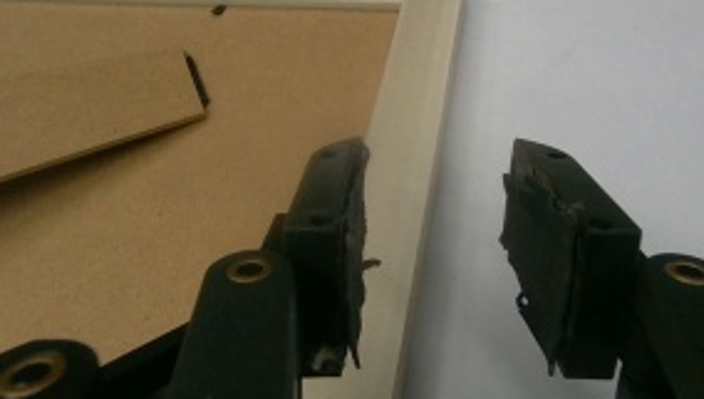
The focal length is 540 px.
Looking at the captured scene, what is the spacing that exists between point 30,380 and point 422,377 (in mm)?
107

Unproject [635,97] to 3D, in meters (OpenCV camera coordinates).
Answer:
(0.102, -0.036, 0.185)

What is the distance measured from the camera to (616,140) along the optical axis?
17.7 cm

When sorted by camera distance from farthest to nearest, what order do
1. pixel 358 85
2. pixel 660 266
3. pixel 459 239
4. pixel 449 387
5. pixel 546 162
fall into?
pixel 358 85 > pixel 459 239 > pixel 449 387 > pixel 546 162 > pixel 660 266

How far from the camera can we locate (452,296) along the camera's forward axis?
15.9 cm

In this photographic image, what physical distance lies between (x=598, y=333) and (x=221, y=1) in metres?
0.208

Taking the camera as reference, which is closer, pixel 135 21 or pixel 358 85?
pixel 358 85

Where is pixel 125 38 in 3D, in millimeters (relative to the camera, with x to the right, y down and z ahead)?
(-96, -69, 230)

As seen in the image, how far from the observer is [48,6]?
0.250m

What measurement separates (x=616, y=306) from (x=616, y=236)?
1.1 cm

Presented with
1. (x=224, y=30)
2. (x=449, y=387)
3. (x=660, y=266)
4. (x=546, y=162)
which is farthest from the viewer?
(x=224, y=30)

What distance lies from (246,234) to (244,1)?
0.369ft

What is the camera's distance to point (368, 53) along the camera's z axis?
202mm

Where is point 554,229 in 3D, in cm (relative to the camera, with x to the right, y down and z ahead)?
(3.1, 0.4, 8.0)

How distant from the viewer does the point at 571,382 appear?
0.142m

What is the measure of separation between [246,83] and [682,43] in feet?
0.550

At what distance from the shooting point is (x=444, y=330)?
154mm

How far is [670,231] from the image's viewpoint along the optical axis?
0.158m

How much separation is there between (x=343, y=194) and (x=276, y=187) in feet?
0.318

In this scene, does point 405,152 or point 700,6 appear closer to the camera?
point 405,152

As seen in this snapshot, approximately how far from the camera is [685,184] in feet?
0.540

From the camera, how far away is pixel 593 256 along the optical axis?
7.2cm

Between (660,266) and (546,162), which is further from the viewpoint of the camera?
(546,162)
